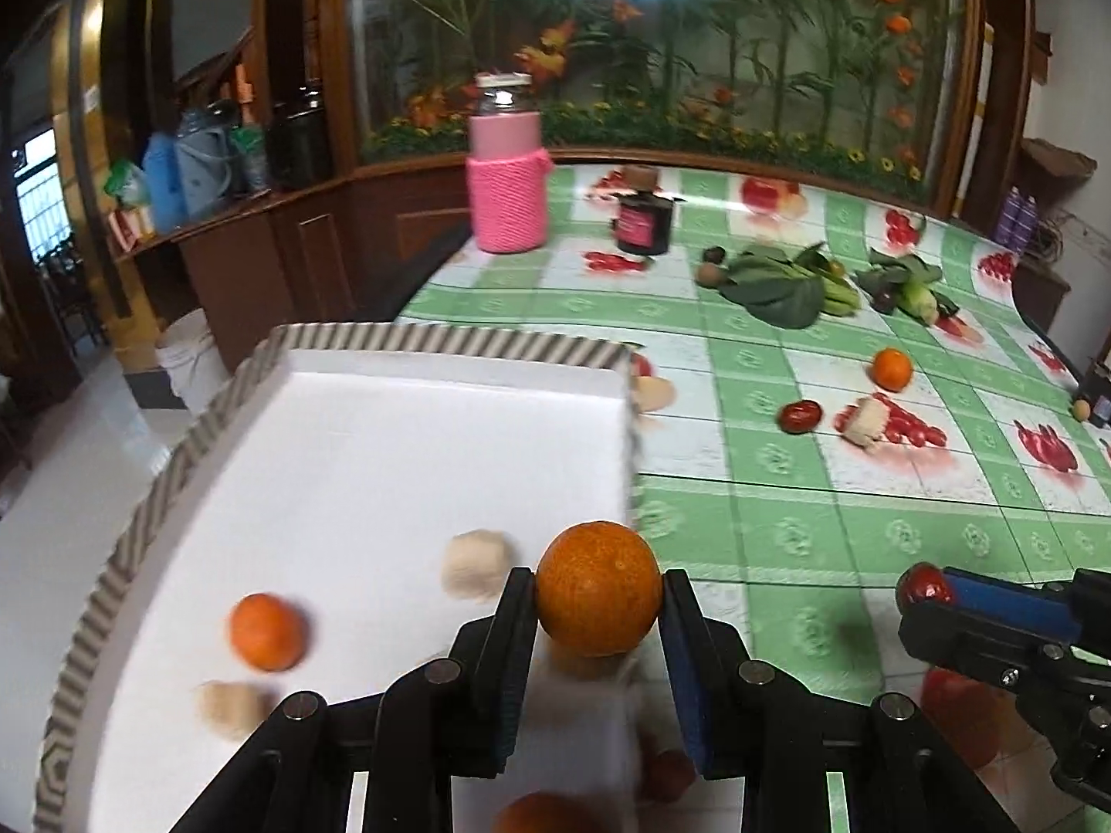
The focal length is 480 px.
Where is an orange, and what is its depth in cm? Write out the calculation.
Position in the image: (599, 578)
Opposite edges: (596, 521), (601, 655)
Span in the image = √((601 − 596)² + (655 − 521)²) = 134 px
Real span ≈ 3.2 cm
Distance from the camera = focal length × real span / span in the image = 480 × 3.2 / 134 = 11.5 cm
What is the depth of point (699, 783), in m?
0.136
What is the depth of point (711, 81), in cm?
93.8
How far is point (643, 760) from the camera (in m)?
0.142
